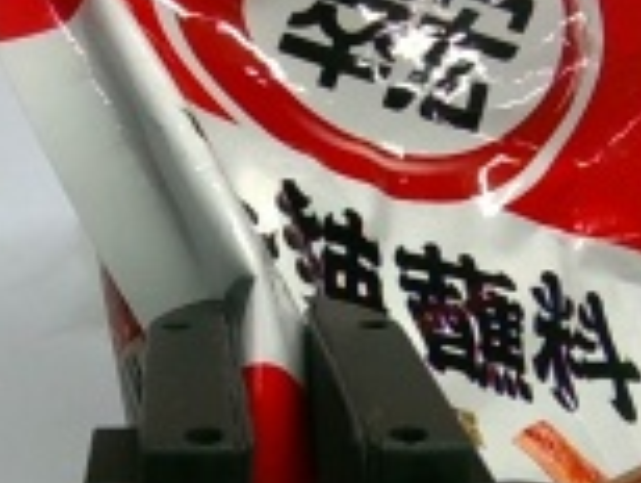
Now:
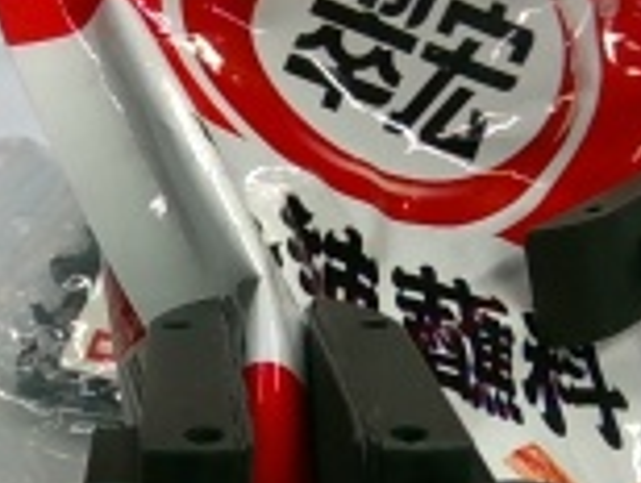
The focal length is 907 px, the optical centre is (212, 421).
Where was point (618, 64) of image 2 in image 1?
moved
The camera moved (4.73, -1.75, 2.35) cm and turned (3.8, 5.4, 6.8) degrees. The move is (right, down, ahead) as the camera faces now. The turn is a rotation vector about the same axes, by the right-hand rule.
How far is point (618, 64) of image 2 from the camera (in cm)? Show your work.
Match in image 1: it moved, so can't triangulate
Depth by eye ≈ 17.1 cm
